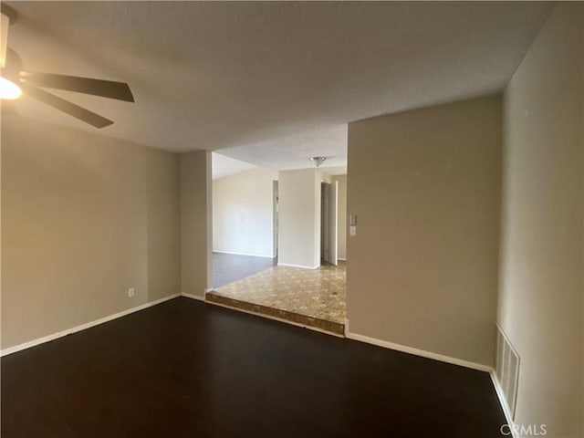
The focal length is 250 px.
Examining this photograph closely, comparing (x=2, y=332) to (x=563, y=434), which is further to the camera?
(x=2, y=332)

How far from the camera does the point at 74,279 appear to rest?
2.87 metres

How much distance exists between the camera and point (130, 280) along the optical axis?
11.2 ft

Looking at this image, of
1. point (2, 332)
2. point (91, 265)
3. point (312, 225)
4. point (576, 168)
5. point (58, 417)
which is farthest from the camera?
point (312, 225)

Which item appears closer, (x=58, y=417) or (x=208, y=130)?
(x=58, y=417)

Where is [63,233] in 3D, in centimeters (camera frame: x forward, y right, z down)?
(278, -252, 16)

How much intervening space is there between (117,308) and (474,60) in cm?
437

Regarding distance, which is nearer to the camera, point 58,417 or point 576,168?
point 576,168

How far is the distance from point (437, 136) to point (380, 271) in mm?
1364

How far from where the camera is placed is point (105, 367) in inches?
88.3

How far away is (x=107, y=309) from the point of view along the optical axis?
3.17 m

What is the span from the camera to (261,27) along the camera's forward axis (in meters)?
1.25

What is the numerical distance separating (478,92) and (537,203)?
3.63 ft

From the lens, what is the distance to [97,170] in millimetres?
3031

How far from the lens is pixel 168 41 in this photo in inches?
52.9

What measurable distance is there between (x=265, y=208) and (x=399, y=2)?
5927mm

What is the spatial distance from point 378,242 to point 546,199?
1.38m

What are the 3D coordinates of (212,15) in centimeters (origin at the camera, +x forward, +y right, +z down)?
(116, -37, -94)

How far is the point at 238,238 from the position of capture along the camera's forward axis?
24.0 ft

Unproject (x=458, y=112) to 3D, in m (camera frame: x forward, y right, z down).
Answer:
(2.17, 1.44, -0.92)

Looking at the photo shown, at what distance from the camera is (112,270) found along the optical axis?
3232mm

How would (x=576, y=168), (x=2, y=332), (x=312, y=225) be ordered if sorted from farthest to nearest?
(x=312, y=225) → (x=2, y=332) → (x=576, y=168)

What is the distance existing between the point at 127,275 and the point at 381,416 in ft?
11.0
